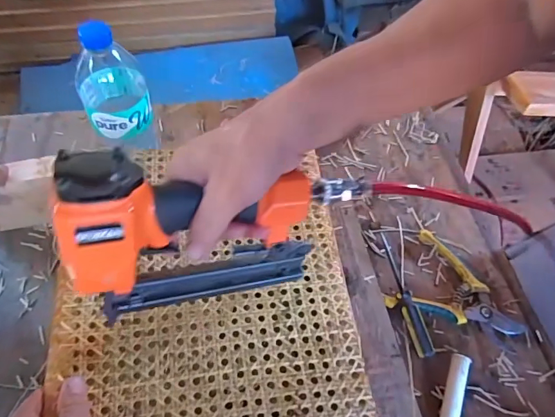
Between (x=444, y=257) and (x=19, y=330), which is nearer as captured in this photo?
(x=19, y=330)

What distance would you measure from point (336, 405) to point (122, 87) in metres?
0.448

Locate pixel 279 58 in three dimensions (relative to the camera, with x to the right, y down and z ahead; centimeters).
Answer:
(0.8, -65.2, 187.5)

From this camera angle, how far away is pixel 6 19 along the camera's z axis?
5.370ft

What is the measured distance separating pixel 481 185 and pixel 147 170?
145.3cm

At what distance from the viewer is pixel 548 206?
65.62 inches

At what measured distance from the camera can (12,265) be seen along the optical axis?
0.582m

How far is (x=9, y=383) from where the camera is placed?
511 millimetres

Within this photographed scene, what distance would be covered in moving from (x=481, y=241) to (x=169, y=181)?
0.515 meters

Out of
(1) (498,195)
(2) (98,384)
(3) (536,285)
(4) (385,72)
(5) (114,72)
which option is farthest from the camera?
(1) (498,195)

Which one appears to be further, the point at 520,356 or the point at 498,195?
the point at 498,195

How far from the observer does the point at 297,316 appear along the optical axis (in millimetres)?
452

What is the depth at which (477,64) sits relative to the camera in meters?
0.335

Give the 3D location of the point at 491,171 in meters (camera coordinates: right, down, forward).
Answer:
(0.845, -0.146, 1.699)

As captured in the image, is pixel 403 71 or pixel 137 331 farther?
pixel 137 331

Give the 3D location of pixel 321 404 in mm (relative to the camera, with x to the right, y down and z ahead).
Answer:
(41, 186, 404)

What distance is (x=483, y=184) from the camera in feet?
5.393

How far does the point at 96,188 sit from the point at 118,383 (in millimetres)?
222

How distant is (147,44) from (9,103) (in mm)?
615

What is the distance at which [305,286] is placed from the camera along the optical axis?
0.470 m

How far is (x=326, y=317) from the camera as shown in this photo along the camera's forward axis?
0.455 metres

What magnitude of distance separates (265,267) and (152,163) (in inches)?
8.27

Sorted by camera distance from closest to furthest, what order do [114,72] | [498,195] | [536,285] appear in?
[114,72] → [536,285] → [498,195]
